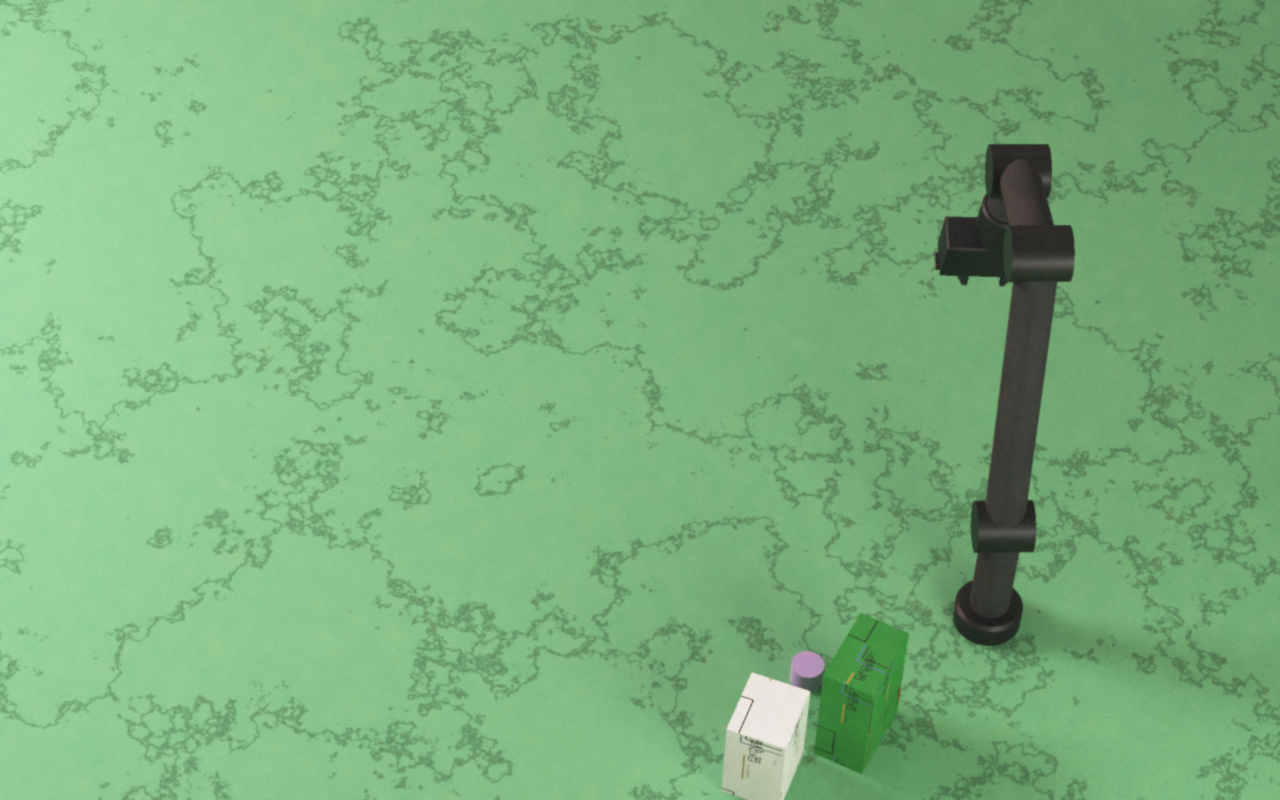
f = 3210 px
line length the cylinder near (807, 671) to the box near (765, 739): 0.19 meters
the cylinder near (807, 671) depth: 3.62 meters
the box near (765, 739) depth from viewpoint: 3.45 meters
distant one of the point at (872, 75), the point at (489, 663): The point at (872, 75)
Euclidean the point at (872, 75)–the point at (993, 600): 0.94 meters
